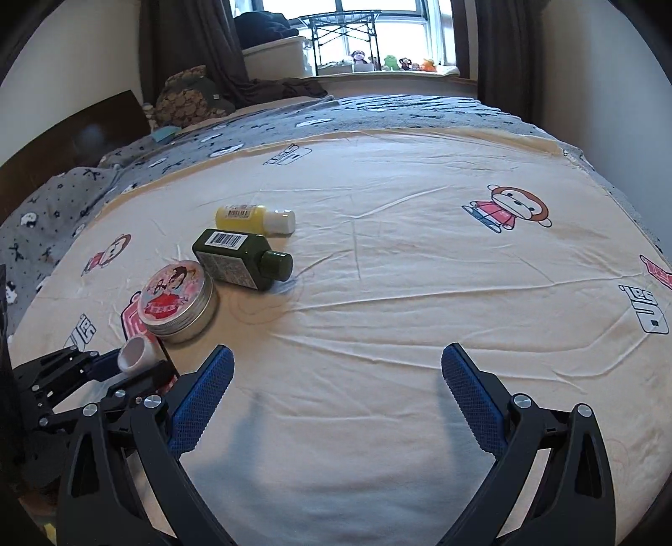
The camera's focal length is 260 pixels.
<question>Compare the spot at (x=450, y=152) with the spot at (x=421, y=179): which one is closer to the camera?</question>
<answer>The spot at (x=421, y=179).</answer>
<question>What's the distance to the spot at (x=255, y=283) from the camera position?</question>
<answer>18.6 cm.</answer>
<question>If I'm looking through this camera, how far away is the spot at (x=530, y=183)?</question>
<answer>26.5 cm.</answer>
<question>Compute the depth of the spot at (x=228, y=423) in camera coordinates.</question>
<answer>12.1 cm.</answer>
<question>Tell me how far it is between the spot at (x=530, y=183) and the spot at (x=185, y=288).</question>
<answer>41.6 cm.</answer>
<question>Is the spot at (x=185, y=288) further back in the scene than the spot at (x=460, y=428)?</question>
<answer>Yes.</answer>
